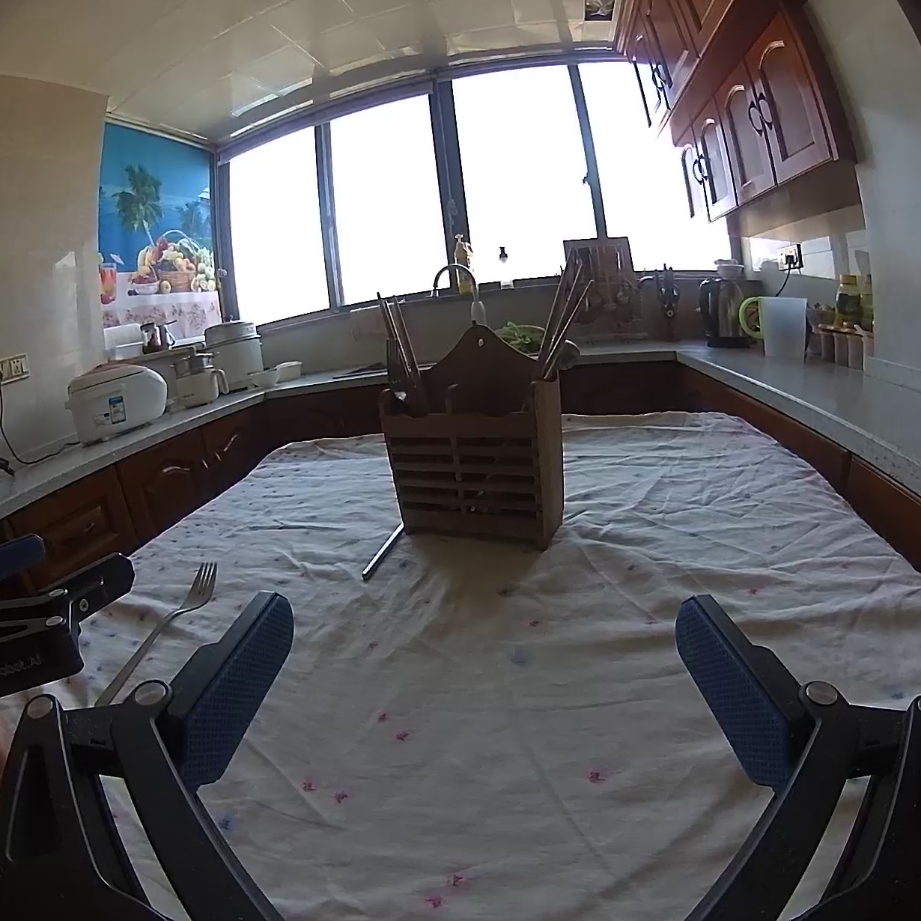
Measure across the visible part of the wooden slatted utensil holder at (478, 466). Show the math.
Real size ≈ 19.1 cm
Edges: (469, 329), (473, 535)
Size in pixels = √((473 − 469)² + (535 − 329)²) = 206 px
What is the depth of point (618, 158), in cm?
175.3
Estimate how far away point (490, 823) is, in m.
0.151
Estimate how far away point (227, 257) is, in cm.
214.2
